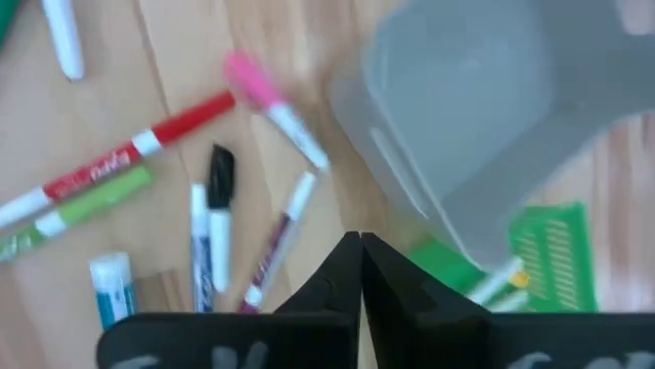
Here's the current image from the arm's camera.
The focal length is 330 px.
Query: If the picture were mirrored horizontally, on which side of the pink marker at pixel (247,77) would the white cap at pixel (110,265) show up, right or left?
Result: Right.
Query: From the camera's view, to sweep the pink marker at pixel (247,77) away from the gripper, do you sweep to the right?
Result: No.
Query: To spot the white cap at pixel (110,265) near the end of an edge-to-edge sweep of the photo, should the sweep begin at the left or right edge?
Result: Right.
